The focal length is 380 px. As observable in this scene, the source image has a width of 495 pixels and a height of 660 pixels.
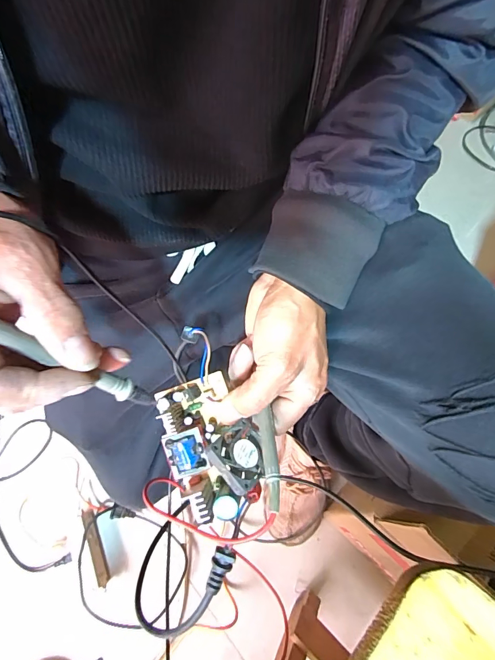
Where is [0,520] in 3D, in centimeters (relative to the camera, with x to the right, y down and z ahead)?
(-42.9, 33.1, 66.7)

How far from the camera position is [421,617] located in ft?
0.593

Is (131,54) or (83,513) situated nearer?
(131,54)

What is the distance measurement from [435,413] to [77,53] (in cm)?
29.2

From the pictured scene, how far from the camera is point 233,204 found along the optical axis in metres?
0.318

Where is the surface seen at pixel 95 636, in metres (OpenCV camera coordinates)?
(-0.242, 0.487, 0.610)

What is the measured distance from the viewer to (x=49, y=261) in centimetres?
19.8

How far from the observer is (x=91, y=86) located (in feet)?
0.726

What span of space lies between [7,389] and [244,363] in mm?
170

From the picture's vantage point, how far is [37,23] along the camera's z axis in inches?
7.18

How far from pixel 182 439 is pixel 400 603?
16.0 centimetres

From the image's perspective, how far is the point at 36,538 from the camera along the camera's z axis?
65.4 centimetres

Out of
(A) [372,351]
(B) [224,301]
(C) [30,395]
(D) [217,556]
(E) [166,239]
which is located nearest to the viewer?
(C) [30,395]

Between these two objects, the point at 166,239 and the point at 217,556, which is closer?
the point at 217,556

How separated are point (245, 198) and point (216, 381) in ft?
0.500

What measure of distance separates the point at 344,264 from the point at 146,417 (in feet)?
1.053

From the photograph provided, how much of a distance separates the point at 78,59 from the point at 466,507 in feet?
1.210

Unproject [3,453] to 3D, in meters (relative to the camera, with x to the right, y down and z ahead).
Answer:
(-0.440, 0.223, 0.691)

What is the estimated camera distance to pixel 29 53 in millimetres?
199

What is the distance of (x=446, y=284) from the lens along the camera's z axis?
0.908ft

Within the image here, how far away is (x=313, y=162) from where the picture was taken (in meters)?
0.272

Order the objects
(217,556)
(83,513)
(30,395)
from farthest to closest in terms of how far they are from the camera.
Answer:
(83,513), (217,556), (30,395)
